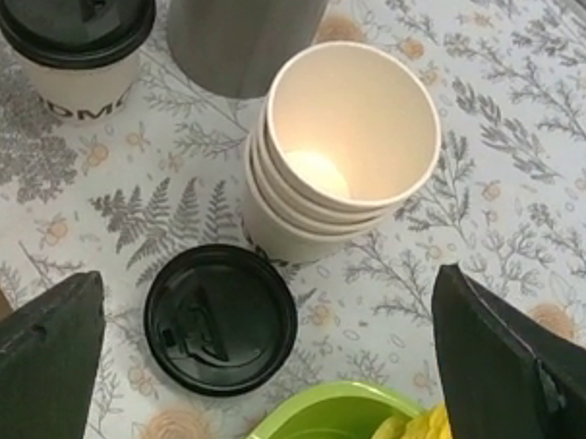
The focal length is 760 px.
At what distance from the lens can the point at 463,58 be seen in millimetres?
593

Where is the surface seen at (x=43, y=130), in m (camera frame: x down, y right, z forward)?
(-0.060, -0.167, 0.503)

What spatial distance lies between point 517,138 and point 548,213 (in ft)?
0.204

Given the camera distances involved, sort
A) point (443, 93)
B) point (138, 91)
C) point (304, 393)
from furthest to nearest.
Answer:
point (443, 93) → point (138, 91) → point (304, 393)

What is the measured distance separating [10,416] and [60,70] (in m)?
0.342

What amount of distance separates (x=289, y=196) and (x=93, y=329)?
23.4 cm

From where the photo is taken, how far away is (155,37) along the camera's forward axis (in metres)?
0.544

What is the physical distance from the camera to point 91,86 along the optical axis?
44.1 cm

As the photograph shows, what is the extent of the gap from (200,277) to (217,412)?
3.28 inches

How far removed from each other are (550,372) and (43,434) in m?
0.071

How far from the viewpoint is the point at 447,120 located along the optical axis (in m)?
0.571

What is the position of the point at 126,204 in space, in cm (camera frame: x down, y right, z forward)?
(-1.0, -11.0, 49.9)

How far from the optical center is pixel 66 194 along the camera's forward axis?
49.3cm

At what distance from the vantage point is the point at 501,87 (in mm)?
591

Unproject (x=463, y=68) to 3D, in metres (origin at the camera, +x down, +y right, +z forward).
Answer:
(-0.117, 0.132, 0.590)

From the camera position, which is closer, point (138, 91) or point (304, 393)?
point (304, 393)

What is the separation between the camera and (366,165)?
0.439 m

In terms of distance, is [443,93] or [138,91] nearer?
[138,91]

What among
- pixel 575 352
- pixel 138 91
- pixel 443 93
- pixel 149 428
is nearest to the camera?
pixel 575 352

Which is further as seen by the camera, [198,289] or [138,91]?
[138,91]

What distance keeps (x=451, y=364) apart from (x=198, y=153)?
1.315 feet

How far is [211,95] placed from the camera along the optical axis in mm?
538

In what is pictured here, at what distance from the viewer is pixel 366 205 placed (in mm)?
359
